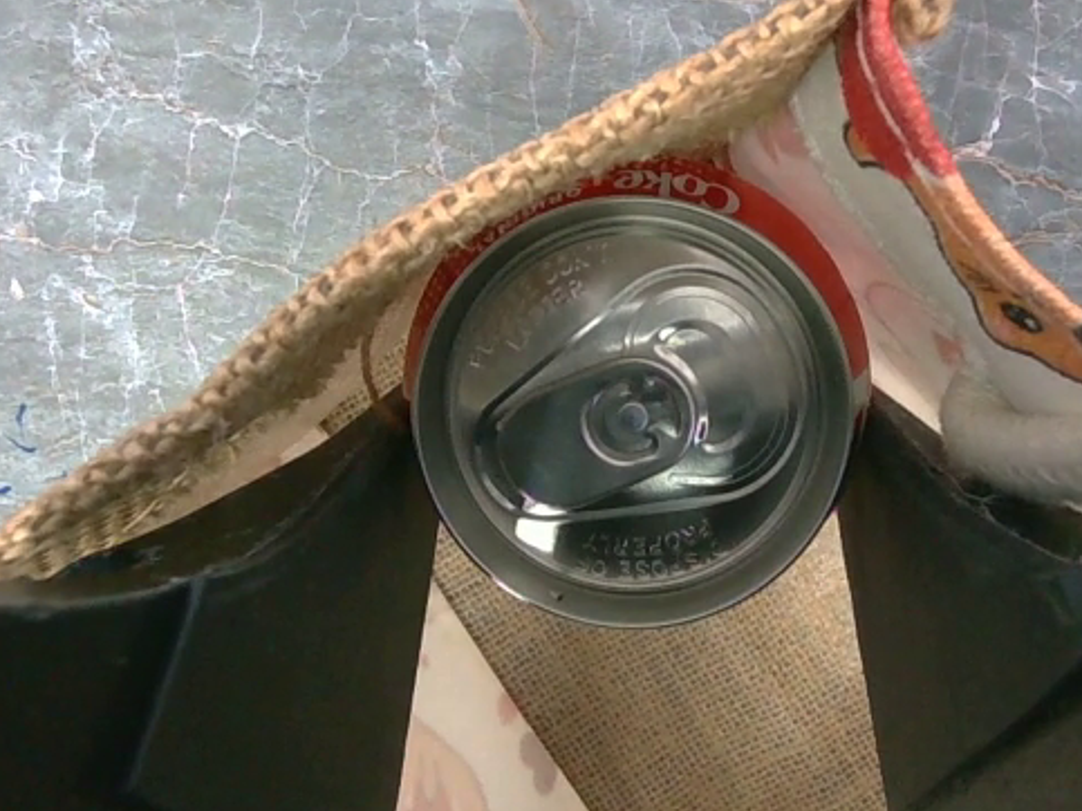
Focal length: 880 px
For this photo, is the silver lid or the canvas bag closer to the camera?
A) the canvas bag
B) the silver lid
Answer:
B
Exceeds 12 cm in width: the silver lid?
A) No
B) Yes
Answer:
A
